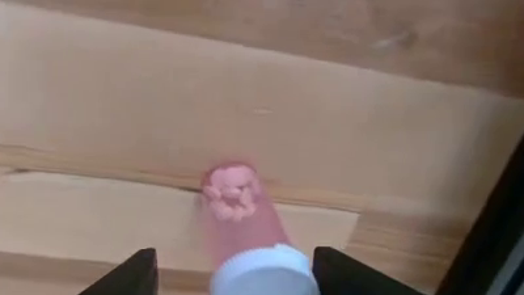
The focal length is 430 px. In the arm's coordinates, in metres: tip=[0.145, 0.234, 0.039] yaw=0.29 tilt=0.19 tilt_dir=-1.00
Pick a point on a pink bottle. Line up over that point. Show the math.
Pink bottle: at (249, 264)
Where the gripper would land: (243, 263)
Gap right in the picture ~ 0.000 m
Gap up in the picture ~ 0.008 m
Picture right, in the arm's axes = (cos(yaw), sin(yaw)) = (cos(0.29), sin(0.29)) = (0.958, 0.286)
Picture up, in the arm's axes = (-sin(yaw), cos(yaw)) = (-0.286, 0.958)
Move = gap right * picture right + gap up * picture up = 0.000 * (0.958, 0.286) + 0.008 * (-0.286, 0.958) = (-0.002, 0.008) m
New position = tip + move = (0.145, 0.234) + (-0.002, 0.008) = (0.143, 0.242) m
Length of the move = sqrt((-0.002)**2 + 0.008**2) = 0.008 m
Lined up before moving (within 0.02 m)? 0.008 < 0.02, so yes
